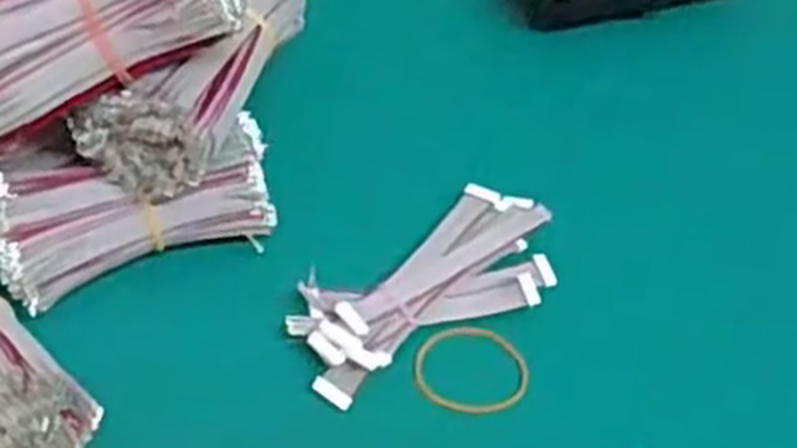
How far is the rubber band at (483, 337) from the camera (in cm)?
36.6
